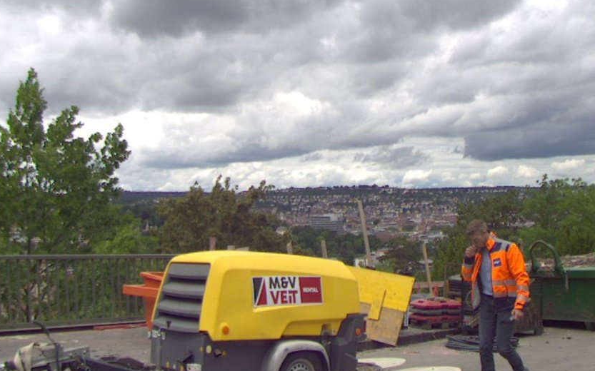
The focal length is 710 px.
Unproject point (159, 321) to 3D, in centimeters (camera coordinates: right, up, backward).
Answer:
(-128, -121, -642)

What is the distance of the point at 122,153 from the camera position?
17.2 meters

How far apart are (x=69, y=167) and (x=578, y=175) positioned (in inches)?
2329

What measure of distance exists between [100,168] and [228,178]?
183 inches

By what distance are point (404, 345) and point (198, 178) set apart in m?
12.2

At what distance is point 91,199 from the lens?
1652cm

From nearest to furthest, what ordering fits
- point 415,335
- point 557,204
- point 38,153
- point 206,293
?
point 206,293
point 415,335
point 38,153
point 557,204

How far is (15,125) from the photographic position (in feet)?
55.6

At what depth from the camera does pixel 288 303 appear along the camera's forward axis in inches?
251

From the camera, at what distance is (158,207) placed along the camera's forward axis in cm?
2126

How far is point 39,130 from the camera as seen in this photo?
16808 mm

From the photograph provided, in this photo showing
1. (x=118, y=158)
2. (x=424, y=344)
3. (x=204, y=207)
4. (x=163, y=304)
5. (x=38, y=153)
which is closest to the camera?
(x=163, y=304)

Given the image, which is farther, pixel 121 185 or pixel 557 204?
pixel 557 204

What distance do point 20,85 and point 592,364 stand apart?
14.0 m

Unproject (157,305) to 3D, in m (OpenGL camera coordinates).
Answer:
(-1.33, -1.08, -6.57)

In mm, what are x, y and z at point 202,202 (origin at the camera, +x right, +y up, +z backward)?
(-2800, -474, -20628)

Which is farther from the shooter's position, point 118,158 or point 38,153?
point 118,158

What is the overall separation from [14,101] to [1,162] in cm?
153

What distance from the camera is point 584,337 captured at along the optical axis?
36.8ft

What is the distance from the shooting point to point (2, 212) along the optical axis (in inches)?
689

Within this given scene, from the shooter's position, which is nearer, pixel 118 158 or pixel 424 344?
pixel 424 344

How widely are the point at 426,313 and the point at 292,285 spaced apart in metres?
5.78

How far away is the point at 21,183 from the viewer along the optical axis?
59.8 feet
